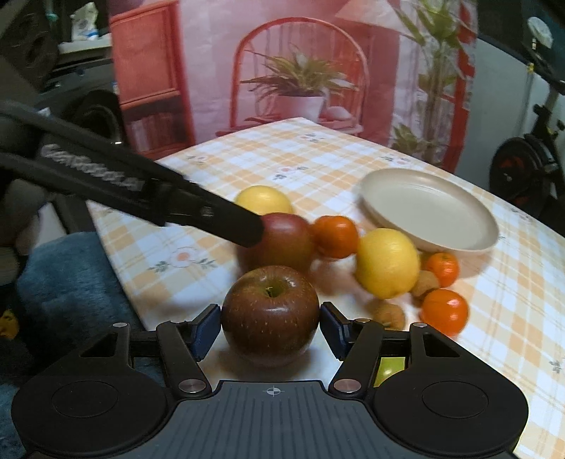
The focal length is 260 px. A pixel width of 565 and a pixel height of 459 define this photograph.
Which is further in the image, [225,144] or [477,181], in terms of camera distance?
[477,181]

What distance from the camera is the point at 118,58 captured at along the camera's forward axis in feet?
1.62

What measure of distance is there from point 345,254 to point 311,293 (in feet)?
0.28

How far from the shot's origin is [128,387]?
0.05 metres

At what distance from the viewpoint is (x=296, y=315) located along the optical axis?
0.389 ft

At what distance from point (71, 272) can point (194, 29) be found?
66.5 centimetres

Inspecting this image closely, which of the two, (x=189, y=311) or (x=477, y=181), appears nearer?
(x=189, y=311)

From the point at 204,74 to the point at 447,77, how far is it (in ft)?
2.72

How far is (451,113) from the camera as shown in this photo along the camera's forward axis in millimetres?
728

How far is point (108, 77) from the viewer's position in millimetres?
840

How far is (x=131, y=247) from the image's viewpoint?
27.6 centimetres

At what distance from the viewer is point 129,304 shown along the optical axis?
0.24 metres

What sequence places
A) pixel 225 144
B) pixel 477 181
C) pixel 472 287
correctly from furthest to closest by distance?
pixel 477 181, pixel 225 144, pixel 472 287

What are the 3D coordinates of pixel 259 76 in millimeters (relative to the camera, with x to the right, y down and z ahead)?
(-31, -479, 629)

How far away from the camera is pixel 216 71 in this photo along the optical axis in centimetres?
59.9

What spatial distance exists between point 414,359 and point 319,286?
0.542 feet

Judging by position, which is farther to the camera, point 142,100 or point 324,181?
point 142,100

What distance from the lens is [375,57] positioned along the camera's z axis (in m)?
0.61

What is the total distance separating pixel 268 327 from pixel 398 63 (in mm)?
901

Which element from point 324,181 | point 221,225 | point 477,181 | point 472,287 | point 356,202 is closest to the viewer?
point 221,225

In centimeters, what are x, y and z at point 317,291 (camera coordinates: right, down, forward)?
(4.1, 3.8, 22.3)

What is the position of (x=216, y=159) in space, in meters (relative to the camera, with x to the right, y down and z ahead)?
(-0.097, -0.160, 0.456)

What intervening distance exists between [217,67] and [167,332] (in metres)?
0.73
